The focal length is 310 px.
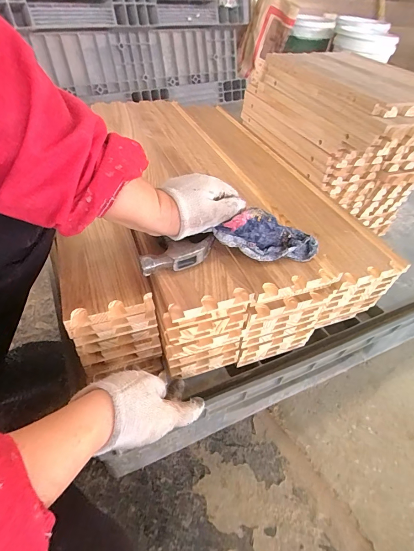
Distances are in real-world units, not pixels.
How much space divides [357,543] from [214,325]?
401mm

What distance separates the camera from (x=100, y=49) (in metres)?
1.473

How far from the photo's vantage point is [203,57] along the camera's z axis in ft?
5.789

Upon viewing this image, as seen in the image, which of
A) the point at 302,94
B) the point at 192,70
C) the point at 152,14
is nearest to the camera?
the point at 302,94

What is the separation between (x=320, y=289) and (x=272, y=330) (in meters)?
0.082

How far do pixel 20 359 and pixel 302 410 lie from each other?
51.4cm

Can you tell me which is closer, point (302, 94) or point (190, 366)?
point (190, 366)

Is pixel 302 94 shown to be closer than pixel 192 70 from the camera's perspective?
Yes

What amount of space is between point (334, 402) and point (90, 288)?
1.621 ft

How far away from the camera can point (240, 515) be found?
1.512 feet

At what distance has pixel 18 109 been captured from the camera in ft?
0.761

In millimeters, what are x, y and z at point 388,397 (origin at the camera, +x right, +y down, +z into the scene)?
(356, 239, 613)

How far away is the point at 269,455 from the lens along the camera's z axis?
52.3 centimetres

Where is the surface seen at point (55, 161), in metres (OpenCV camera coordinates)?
(-0.123, -0.093, 0.254)

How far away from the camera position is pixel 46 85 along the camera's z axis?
0.246m

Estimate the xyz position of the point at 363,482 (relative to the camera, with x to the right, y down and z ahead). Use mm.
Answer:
(253, 335, 502)

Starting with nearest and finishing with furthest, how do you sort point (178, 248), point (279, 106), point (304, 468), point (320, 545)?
point (178, 248) < point (320, 545) < point (304, 468) < point (279, 106)

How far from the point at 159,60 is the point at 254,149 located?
51.08 inches

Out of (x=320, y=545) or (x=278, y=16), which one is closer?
(x=320, y=545)

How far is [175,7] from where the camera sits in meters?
1.443

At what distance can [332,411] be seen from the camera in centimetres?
57.7

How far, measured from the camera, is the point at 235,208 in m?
0.368

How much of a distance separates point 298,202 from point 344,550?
52.6 cm
